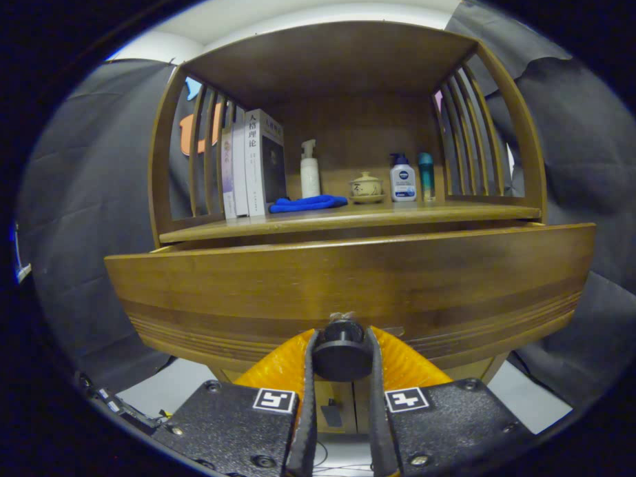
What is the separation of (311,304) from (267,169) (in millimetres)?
388

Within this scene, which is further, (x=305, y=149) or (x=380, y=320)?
(x=305, y=149)

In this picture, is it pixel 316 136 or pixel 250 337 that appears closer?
pixel 250 337

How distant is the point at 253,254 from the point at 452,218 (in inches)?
7.88

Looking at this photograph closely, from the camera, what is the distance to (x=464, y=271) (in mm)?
143

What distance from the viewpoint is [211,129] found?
402mm

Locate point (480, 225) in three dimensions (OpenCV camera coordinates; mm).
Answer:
(181, -19, 201)

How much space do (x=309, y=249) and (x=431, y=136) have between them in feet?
1.805

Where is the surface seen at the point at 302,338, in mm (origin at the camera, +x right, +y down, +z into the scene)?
(-12, 75, 133)

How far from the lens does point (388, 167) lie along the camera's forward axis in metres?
0.521

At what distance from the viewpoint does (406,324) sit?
6.13 inches

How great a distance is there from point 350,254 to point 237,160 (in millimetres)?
403

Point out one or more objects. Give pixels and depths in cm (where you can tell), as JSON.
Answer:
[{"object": "table", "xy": [353, 216]}, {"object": "drawer", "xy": [346, 289], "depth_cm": 15.7}, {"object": "blue cloth", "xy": [309, 203], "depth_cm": 43.6}]

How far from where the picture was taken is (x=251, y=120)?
1.325 feet

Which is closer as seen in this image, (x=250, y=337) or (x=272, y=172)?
(x=250, y=337)

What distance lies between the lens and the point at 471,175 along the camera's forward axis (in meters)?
0.350

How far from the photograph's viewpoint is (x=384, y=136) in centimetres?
50.4

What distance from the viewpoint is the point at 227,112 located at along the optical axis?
17.70 inches
